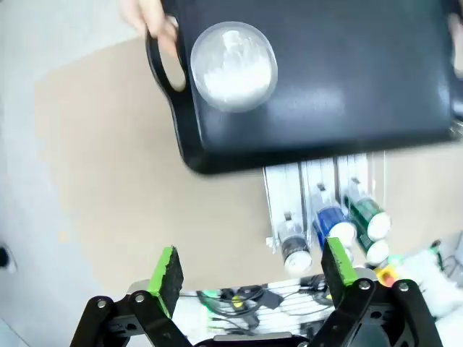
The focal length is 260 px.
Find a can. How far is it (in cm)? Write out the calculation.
Pixel: (293, 238)
Edges: (281, 249), (308, 244)
Size in pixels = sqrt((308 - 281)^2 + (249 - 244)^2) = 27 px
Real size ≈ 5.0 cm
Distance = focal length * real size / size in pixels = 260 * 5.0 / 27 = 48.1 cm
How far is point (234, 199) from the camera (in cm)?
53.7
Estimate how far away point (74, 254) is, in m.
1.670
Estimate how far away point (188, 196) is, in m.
0.539
